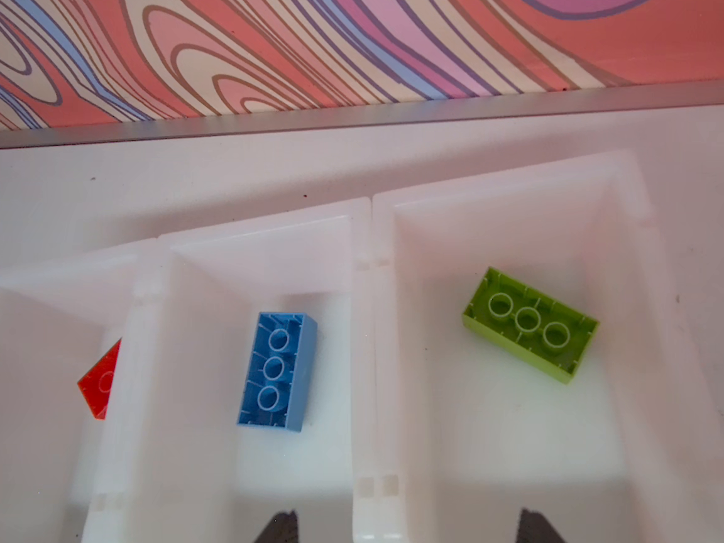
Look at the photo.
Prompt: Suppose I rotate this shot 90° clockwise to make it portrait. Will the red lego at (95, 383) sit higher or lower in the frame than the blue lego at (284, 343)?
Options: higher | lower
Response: higher

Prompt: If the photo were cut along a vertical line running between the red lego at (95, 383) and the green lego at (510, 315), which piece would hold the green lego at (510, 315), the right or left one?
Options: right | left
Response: right

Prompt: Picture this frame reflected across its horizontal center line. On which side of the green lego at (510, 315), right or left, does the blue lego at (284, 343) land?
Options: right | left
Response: left

